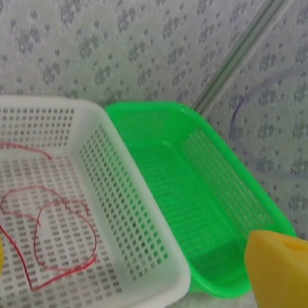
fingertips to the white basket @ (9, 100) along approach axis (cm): 37.3
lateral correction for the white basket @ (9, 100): left
